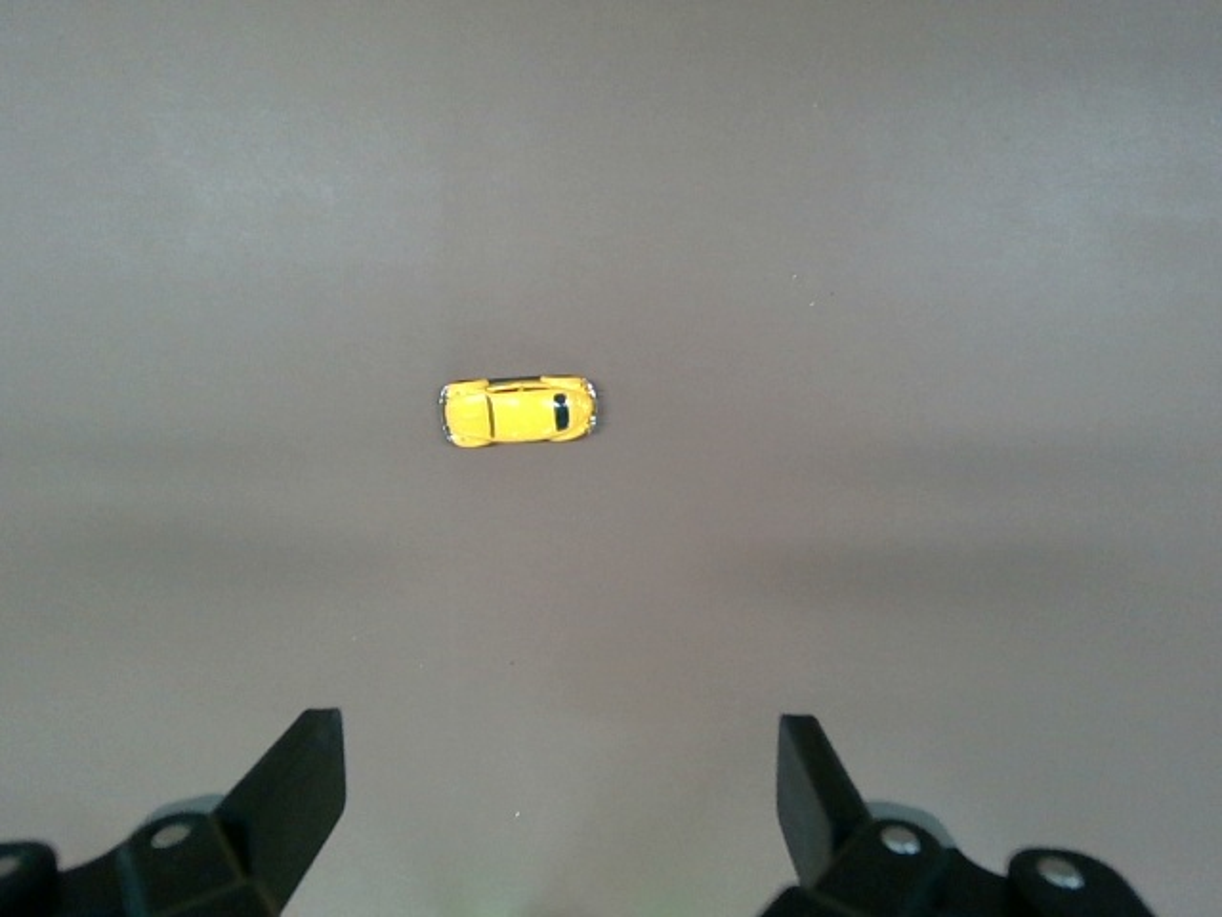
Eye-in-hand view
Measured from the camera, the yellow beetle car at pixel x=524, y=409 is 51 centimeters away.
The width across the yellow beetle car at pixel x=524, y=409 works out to 5 centimeters.
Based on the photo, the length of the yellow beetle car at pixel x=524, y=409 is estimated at 11 centimeters.
